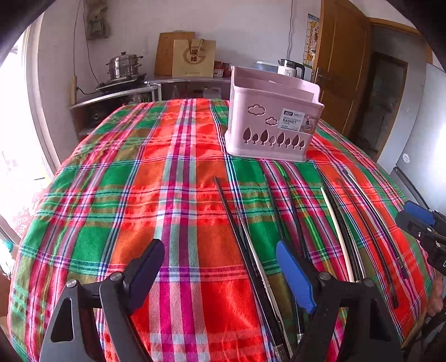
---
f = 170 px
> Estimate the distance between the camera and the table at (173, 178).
I'd estimate 0.212 m.
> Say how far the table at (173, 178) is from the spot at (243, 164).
Just about 0.102 m.
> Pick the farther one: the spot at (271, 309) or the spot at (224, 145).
the spot at (224, 145)
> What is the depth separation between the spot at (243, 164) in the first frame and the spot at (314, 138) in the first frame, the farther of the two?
0.120 m farther.
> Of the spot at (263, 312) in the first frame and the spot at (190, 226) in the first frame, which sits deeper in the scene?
That would be the spot at (190, 226) in the first frame.
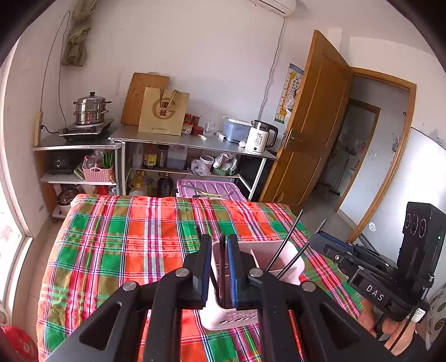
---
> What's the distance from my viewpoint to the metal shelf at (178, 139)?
It's about 1.078 m away.
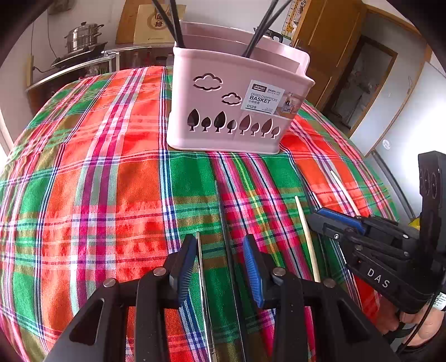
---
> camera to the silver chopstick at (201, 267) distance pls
It's roughly 0.117 m from the lens.
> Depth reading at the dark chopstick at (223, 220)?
That's 0.140 m.
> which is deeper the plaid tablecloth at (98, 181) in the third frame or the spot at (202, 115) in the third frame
I'd go with the spot at (202, 115) in the third frame.
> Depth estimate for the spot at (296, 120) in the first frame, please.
Close to 0.226 m.
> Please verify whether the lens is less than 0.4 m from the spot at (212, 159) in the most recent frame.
Yep
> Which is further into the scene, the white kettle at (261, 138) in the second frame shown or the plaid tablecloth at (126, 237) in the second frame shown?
The white kettle, I'd say.
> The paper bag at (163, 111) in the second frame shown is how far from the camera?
Around 1.015 m.
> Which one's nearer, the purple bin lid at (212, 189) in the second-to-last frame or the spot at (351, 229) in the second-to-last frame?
The purple bin lid at (212, 189) in the second-to-last frame is closer to the camera.
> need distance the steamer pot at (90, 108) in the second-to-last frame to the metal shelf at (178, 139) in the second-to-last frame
roughly 0.675 m
